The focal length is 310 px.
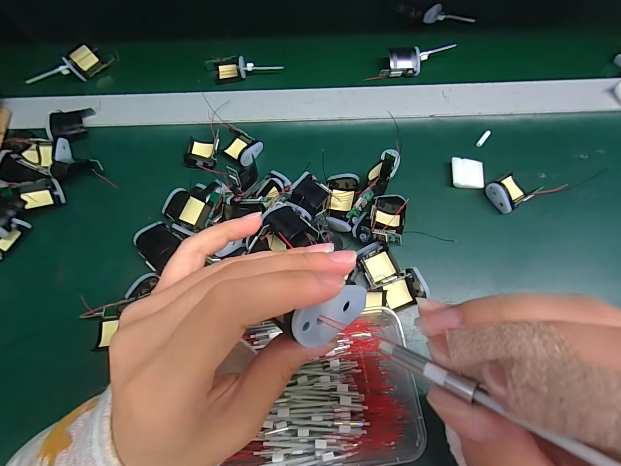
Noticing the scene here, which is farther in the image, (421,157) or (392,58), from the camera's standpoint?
(392,58)

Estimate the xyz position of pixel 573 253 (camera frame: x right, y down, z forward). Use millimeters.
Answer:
(284, 22, 337)

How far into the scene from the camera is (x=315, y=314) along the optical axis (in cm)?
11.5

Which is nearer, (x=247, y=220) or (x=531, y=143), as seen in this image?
(x=247, y=220)

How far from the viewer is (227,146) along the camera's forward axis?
0.385 metres

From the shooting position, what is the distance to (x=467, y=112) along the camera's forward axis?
1.281 feet

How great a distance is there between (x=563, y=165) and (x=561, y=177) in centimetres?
2.1

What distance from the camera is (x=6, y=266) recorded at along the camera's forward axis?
34.6cm

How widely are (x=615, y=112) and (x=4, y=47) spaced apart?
3.747 feet

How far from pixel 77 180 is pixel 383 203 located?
359 mm

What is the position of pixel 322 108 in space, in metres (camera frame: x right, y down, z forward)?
(0.015, -0.159, 0.397)

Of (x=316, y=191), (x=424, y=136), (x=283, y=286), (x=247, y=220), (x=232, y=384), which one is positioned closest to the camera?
(x=283, y=286)

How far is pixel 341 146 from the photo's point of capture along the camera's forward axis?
383 mm

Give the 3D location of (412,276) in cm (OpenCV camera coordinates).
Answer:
(10.0, 4.2, 30.6)

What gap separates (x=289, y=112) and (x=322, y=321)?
0.339 metres

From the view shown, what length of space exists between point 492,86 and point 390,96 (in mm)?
128

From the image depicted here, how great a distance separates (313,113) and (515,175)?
251 millimetres

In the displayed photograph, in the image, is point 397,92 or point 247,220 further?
point 397,92

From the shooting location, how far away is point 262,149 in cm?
37.9

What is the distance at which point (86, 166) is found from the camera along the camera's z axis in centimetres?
37.1

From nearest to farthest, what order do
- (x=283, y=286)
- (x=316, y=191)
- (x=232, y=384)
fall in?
(x=283, y=286)
(x=232, y=384)
(x=316, y=191)

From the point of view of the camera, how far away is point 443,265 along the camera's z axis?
0.332m

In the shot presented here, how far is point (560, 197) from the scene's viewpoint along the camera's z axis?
34.6 cm
